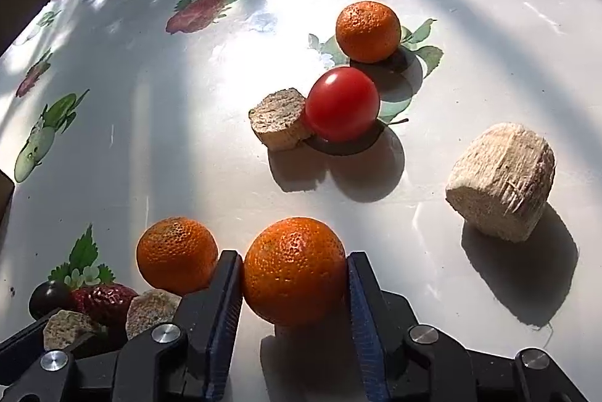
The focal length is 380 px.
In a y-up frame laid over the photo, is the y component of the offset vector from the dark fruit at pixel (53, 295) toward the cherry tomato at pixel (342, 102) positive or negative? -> positive
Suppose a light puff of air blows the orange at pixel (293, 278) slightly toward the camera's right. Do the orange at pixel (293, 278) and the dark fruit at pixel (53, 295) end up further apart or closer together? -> further apart
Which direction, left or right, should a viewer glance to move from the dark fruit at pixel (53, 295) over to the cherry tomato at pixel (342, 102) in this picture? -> right
